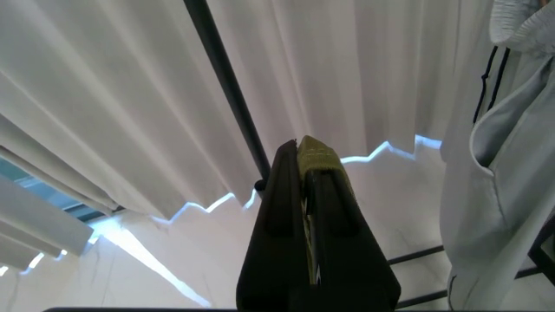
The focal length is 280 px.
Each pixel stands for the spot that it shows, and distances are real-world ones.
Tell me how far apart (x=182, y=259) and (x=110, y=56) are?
0.889 meters

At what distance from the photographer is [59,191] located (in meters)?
1.264

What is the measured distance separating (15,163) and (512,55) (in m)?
1.544

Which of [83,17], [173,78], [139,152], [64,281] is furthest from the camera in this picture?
[64,281]

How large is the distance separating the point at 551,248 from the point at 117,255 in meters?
1.768

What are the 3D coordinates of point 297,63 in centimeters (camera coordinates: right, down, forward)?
(7.7, -33.1, 99.5)

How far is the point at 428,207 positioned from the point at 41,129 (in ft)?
4.989

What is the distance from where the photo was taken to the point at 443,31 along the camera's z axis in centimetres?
100.1

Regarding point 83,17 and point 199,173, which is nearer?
point 83,17

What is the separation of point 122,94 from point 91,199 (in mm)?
680

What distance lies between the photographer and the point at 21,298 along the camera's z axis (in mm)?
1361

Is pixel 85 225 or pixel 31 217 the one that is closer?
pixel 31 217

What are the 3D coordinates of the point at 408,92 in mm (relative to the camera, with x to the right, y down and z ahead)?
(528, -261, 1123)

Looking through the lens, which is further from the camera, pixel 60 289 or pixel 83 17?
pixel 60 289

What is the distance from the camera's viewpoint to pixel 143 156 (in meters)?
1.190

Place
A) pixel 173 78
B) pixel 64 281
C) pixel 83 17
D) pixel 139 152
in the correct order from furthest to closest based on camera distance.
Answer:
pixel 64 281
pixel 139 152
pixel 173 78
pixel 83 17

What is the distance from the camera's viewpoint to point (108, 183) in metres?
1.272

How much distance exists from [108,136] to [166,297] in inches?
27.77

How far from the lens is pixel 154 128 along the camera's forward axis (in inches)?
42.86

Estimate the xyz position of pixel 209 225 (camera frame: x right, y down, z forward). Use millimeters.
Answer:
(-323, 332, 1367)

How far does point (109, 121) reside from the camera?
1.038 metres

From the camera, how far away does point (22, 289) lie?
1393 mm

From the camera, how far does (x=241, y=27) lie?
35.18 inches
